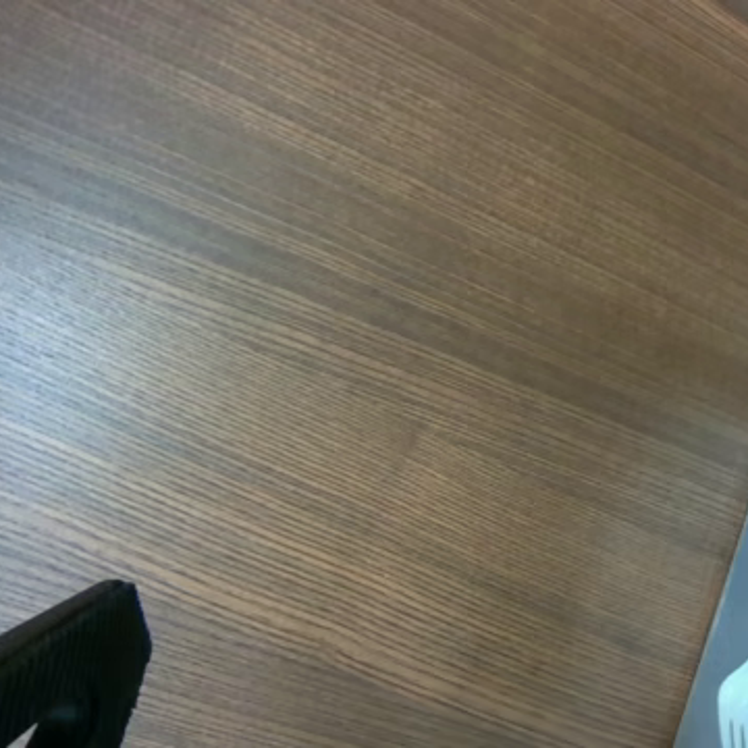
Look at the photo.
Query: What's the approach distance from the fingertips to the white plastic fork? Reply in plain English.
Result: The gripper's remaining advance to be level with the white plastic fork is 14.5 cm.
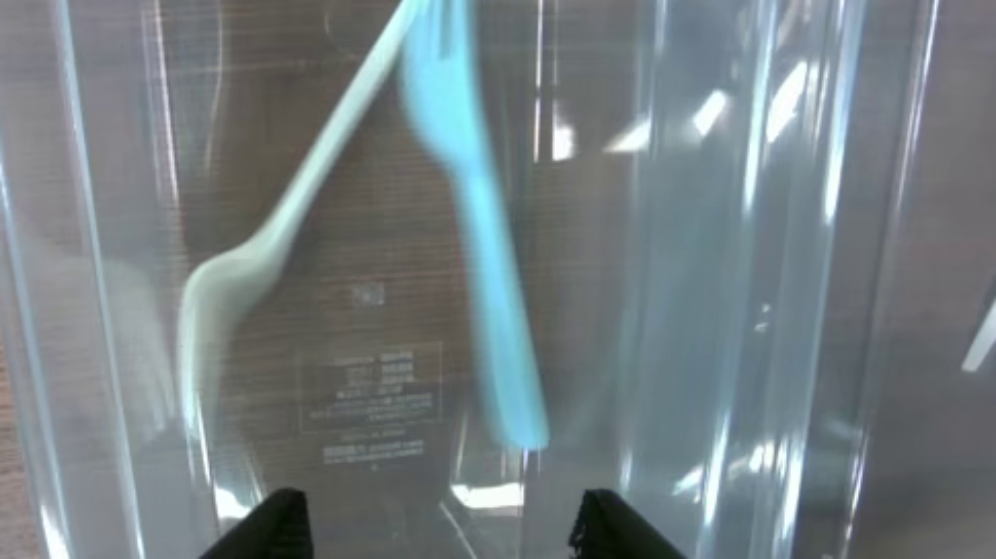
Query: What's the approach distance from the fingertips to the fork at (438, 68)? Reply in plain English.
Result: The gripper's remaining advance to be level with the fork at (438, 68) is 14.1 cm.
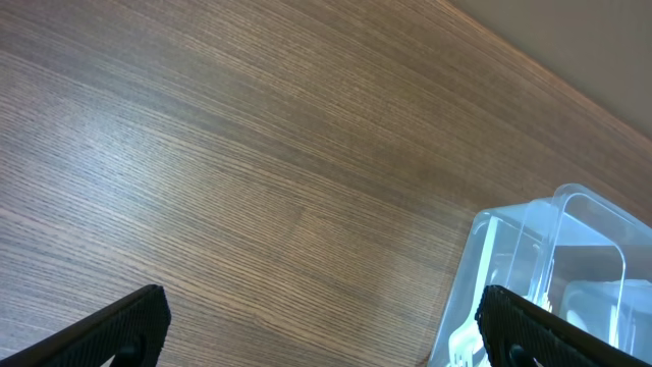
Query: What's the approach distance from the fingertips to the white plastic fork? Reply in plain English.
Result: The gripper's remaining advance to be level with the white plastic fork is 14.5 cm.
